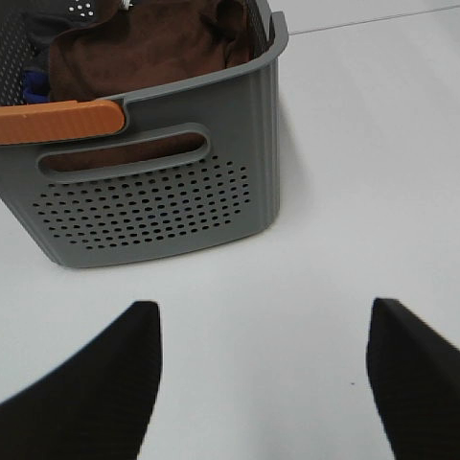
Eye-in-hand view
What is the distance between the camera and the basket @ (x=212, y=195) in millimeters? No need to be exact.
400
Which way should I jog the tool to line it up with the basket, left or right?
left
